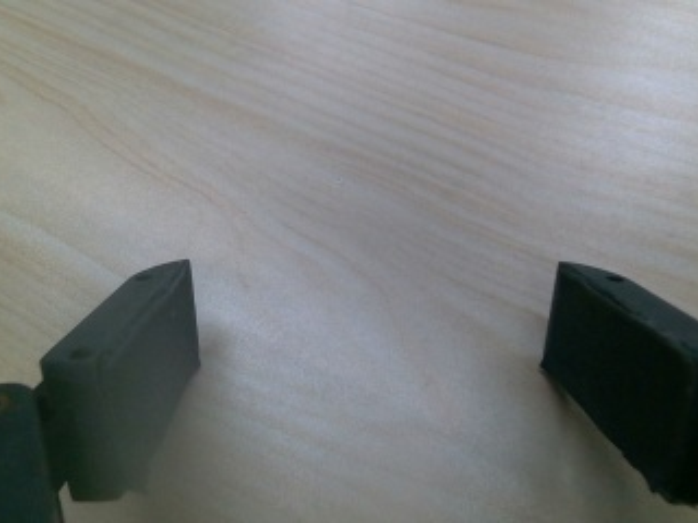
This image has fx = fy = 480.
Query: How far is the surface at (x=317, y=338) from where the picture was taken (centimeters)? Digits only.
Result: 10.5
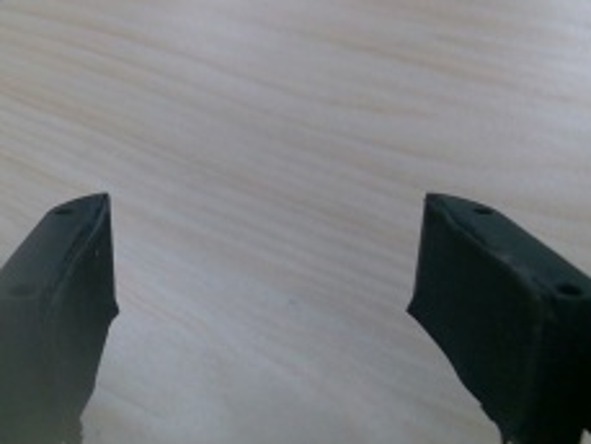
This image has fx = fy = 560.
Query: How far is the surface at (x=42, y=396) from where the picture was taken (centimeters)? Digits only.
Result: 6.8
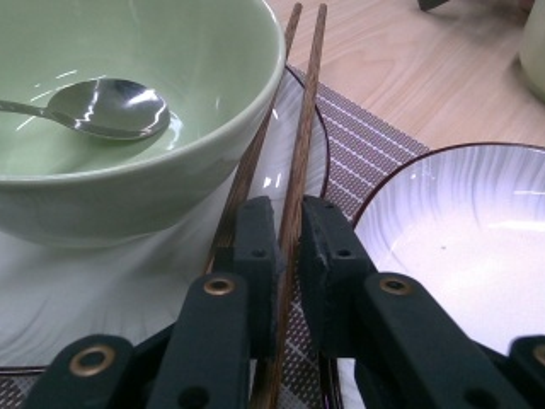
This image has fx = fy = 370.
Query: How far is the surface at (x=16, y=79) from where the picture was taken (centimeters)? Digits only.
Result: 13.5
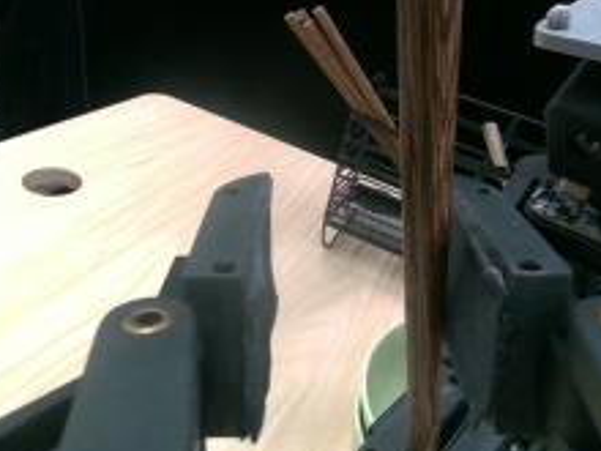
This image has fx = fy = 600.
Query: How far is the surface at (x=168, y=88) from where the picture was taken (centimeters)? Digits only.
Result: 148.8
